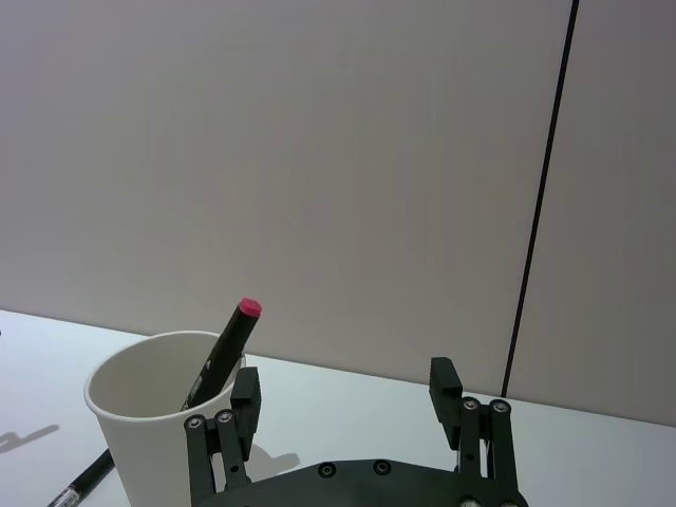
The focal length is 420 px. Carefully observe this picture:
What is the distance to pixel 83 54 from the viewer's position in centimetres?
39.0

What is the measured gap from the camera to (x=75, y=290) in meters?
0.505

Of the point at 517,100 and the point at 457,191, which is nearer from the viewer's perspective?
the point at 517,100

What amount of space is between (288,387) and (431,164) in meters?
0.250

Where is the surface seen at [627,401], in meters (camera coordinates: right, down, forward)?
(0.259, 0.131, 0.364)

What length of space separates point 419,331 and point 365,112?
205 millimetres

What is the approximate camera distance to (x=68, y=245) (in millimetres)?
483

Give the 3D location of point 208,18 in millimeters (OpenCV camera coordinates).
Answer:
(-106, -198, 347)

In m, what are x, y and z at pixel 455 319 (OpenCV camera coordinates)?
(0.111, 0.060, 0.382)

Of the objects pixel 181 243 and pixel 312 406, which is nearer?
pixel 312 406

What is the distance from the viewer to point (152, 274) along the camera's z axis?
463 mm

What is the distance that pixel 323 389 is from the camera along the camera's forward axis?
0.408 m

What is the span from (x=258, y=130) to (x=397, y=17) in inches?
5.78

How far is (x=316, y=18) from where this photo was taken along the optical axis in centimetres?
32.4

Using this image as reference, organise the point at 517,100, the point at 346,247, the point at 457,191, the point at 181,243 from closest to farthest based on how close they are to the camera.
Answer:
1. the point at 517,100
2. the point at 457,191
3. the point at 346,247
4. the point at 181,243

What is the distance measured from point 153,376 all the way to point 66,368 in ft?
0.734

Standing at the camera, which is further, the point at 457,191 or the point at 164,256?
the point at 164,256

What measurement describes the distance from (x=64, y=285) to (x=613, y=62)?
1.947 feet

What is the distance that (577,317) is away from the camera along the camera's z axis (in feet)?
1.148

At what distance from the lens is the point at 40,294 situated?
52.4 cm

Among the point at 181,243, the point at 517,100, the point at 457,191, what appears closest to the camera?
the point at 517,100

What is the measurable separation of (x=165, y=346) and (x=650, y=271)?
0.368 metres

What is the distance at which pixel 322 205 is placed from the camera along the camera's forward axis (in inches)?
14.90
